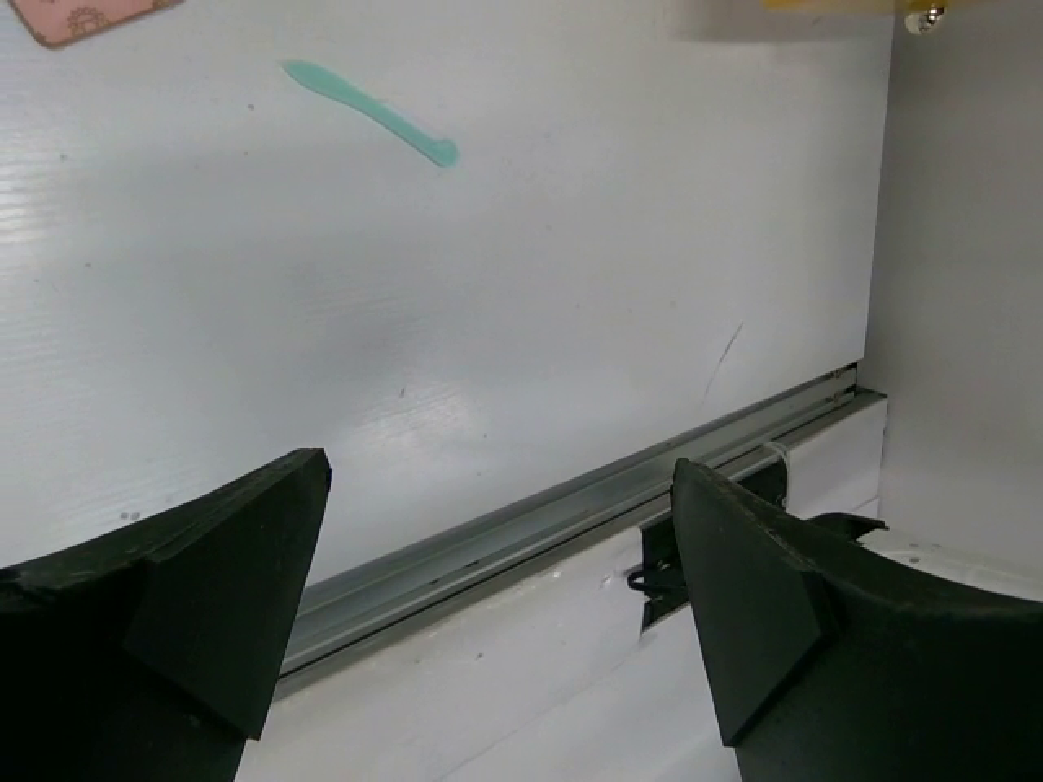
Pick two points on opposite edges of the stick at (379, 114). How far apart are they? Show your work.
Actual size ≈ 10.7 cm
Opposite edges: (287, 60), (457, 160)
Size in pixels = sqrt((457 - 287)^2 + (160 - 60)^2) = 197 px
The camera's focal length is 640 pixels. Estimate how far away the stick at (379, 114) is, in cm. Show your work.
Depth = focal length * actual size / size in pixels = 640 * 10.7 / 197 = 34.8 cm
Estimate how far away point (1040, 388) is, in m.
0.619
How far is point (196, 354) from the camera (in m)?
0.338
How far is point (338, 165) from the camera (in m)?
0.355
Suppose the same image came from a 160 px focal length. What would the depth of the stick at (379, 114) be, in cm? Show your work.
Depth = focal length * actual size / size in pixels = 160 * 10.7 / 197 = 8.7 cm
